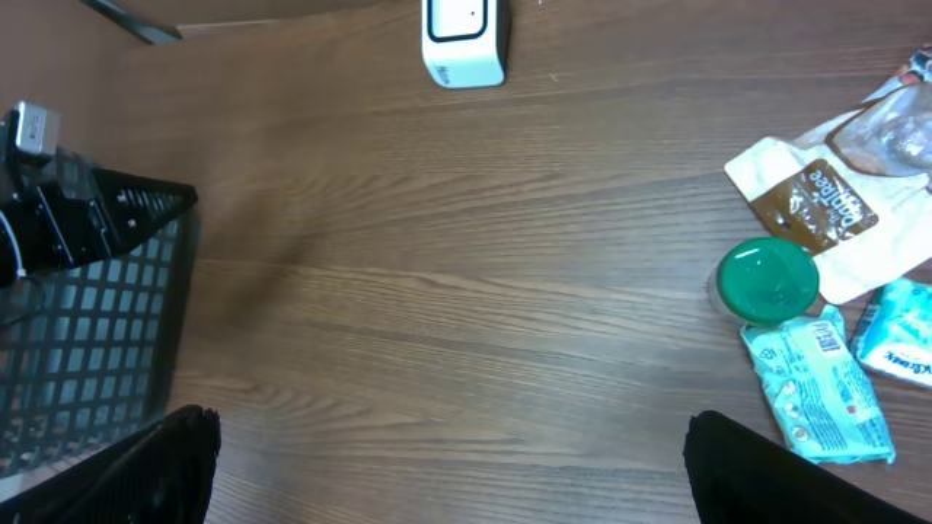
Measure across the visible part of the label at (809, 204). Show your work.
Real size ≈ 6.7 cm
Edges: (791, 177), (836, 243)
Size in pixels = √((836 - 791)² + (243 - 177)²) = 80 px
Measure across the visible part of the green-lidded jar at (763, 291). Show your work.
Real size ≈ 6.6 cm
Edges: (763, 237), (763, 325)
Size in pixels = 325 - 237 = 88 px
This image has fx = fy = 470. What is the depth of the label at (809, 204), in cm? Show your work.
Distance from the camera = focal length × real size / size in pixels = 470 × 6.7 / 80 = 39.4 cm
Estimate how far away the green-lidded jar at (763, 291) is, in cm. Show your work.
Distance from the camera = focal length × real size / size in pixels = 470 × 6.6 / 88 = 35.2 cm
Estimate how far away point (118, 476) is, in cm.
6.6
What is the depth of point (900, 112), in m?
0.391
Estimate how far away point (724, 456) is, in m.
0.084
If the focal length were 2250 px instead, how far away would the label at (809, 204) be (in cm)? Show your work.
Distance from the camera = focal length × real size / size in pixels = 2250 × 6.7 / 80 = 188.4 cm
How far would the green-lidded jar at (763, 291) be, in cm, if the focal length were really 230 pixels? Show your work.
Distance from the camera = focal length × real size / size in pixels = 230 × 6.6 / 88 = 17.2 cm
